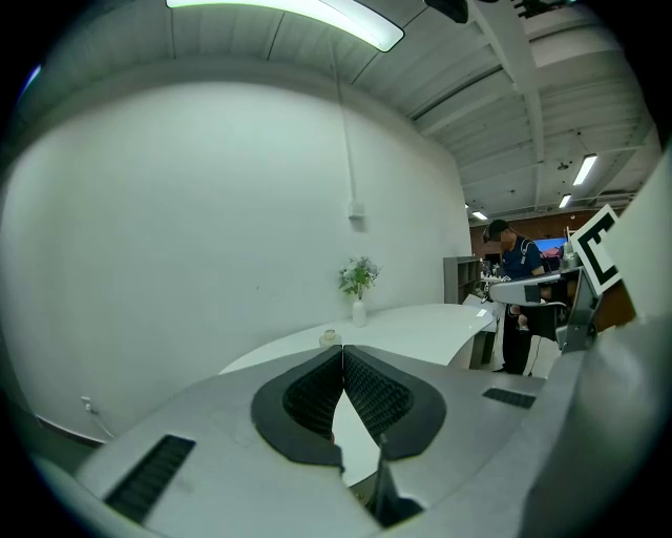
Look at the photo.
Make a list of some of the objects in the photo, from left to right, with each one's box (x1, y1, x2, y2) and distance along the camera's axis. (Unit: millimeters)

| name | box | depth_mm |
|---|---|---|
| small glass jar | [319, 330, 342, 348] | 429 |
| green plant | [339, 256, 380, 299] | 687 |
| white wall outlet box | [348, 201, 365, 220] | 800 |
| white vase | [353, 298, 368, 328] | 676 |
| gray shelf | [443, 256, 481, 304] | 1326 |

